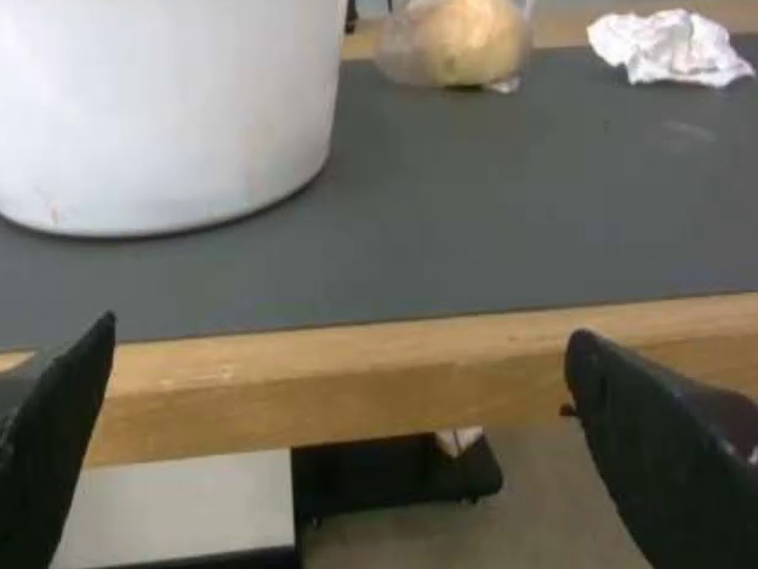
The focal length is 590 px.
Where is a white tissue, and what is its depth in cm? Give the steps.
Pixel: (667, 46)
Edge pixels: (590, 45), (732, 49)
Size in pixels = sqrt((732 - 590)^2 + (49 - 45)^2) = 142 px
Actual size: about 10.6 cm
Distance from the camera = focal length * actual size / size in pixels = 590 * 10.6 / 142 = 44.0 cm
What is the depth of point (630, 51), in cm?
42.7
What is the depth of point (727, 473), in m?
0.08
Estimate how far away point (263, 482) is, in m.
1.12
